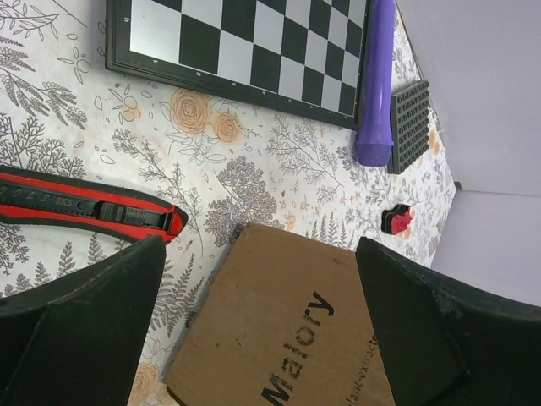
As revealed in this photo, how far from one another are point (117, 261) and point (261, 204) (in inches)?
9.75

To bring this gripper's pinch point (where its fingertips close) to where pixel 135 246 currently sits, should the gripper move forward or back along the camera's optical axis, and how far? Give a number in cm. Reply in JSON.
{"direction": "back", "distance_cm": 2.1}

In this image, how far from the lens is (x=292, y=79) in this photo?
328 millimetres

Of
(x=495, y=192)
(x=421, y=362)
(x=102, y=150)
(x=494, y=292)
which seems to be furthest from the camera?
(x=495, y=192)

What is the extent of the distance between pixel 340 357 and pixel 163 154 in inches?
7.88

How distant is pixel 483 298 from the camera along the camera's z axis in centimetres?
8.3

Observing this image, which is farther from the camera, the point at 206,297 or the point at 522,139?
the point at 522,139

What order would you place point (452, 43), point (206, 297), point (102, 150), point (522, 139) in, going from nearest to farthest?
point (102, 150) < point (206, 297) < point (452, 43) < point (522, 139)

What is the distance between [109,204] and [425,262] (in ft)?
2.427

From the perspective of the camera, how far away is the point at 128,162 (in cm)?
24.6

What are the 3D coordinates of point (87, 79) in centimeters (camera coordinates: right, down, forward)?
(-11.7, -8.4, 21.8)

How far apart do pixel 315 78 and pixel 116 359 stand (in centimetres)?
32.6

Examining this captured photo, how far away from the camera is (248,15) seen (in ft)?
0.910

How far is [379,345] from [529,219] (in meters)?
0.879

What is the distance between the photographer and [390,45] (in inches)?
17.19

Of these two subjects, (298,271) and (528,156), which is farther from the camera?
(528,156)

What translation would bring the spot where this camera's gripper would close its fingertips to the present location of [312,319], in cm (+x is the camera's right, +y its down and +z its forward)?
(3.7, 6.6, 9.8)

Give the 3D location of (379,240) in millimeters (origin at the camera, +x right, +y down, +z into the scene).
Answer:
(199, 60, 572)

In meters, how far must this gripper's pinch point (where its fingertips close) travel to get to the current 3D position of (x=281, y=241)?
0.145

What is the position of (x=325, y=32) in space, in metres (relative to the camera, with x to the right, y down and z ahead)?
(0.065, -0.186, 0.352)

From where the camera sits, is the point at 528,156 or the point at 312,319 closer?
the point at 312,319

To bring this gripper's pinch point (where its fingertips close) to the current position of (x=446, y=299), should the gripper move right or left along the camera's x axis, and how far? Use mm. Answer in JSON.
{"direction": "right", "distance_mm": 46}

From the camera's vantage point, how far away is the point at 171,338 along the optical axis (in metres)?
0.296

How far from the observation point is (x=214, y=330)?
0.945ft

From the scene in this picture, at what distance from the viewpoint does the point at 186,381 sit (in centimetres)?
28.1

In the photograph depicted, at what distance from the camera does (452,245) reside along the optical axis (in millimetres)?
841

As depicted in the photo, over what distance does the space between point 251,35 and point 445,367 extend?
281 millimetres
